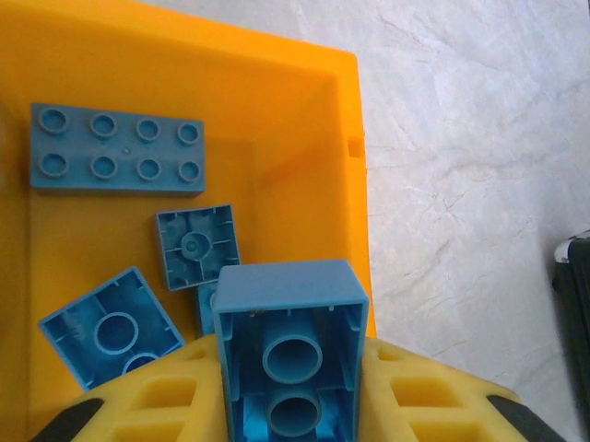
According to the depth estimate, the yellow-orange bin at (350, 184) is twelve centimetres from the camera.
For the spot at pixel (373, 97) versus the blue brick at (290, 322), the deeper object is the spot at pixel (373, 97).
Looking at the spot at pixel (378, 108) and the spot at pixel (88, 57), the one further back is the spot at pixel (378, 108).
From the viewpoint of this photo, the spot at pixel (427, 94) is twenty-five centimetres away.
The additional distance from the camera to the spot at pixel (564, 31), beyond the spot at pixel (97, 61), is twenty-four centimetres.
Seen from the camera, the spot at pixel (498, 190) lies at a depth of twenty-eight centimetres.
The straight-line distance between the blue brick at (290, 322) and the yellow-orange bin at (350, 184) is six centimetres.
